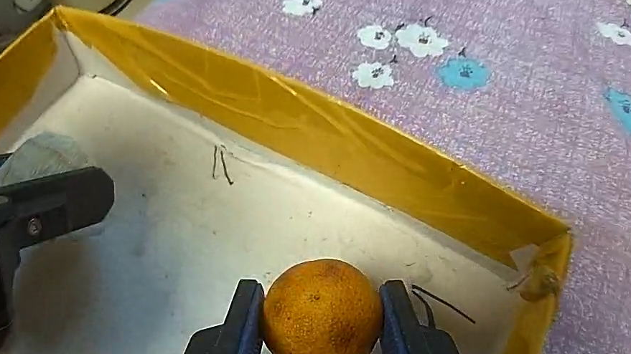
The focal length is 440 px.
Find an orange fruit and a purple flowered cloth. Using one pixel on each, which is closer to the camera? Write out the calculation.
Orange fruit: at (320, 326), depth ≈ 9.6 cm
Purple flowered cloth: at (571, 41), depth ≈ 19.6 cm
Compare the depths: 9.6 < 19.6
Closer: orange fruit
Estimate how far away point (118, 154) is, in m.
0.173
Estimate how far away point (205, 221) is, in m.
0.155
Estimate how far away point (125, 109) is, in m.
0.185
